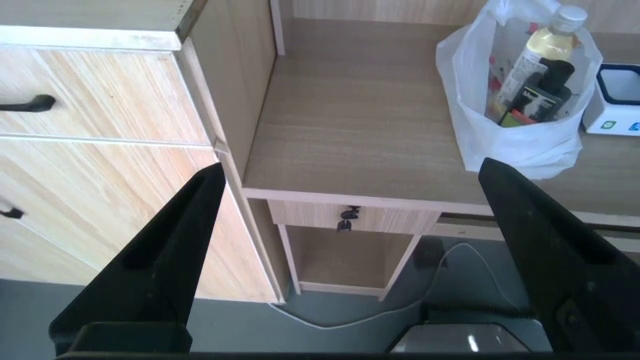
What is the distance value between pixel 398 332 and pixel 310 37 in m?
0.86

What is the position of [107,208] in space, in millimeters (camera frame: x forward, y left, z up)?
(543, 340, -34)

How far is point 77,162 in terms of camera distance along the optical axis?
437 millimetres

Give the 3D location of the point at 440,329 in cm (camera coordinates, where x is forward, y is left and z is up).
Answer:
(97.1, -35.9, -41.4)

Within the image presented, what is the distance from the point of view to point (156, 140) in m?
0.39

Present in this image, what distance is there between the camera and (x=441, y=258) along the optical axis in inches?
44.70

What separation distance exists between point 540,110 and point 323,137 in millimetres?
323

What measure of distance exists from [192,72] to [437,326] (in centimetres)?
96.0

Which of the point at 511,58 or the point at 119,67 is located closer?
the point at 119,67

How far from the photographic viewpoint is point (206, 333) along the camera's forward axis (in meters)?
1.02

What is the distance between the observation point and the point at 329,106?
58.2 centimetres

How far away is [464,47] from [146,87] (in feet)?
1.50

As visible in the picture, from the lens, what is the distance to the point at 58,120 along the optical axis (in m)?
0.37

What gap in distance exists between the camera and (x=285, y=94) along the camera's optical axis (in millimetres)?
599

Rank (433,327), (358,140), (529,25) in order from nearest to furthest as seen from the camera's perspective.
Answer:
(358,140), (529,25), (433,327)

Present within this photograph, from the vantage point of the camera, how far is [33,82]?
12.87 inches

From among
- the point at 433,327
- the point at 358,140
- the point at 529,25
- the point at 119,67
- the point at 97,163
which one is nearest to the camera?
the point at 119,67

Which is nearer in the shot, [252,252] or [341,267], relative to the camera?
[252,252]

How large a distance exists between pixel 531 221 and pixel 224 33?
37.3 centimetres

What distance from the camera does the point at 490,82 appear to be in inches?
23.83

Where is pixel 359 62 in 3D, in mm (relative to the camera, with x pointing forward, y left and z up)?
(650, -83, 243)

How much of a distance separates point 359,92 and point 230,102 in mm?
273
